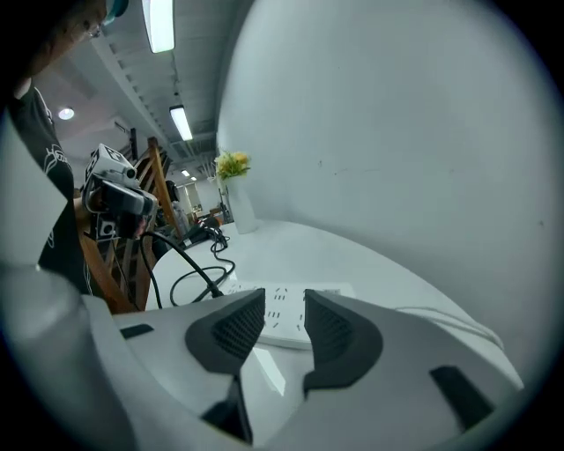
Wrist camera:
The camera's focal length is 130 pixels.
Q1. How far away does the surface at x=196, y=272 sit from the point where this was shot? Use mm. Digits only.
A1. 334

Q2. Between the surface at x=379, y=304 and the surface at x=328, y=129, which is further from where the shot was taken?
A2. surface at x=328, y=129

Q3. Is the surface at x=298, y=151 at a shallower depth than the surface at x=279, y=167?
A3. Yes

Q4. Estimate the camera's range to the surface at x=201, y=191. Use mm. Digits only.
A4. 4096

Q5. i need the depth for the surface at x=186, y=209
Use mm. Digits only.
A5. 3994

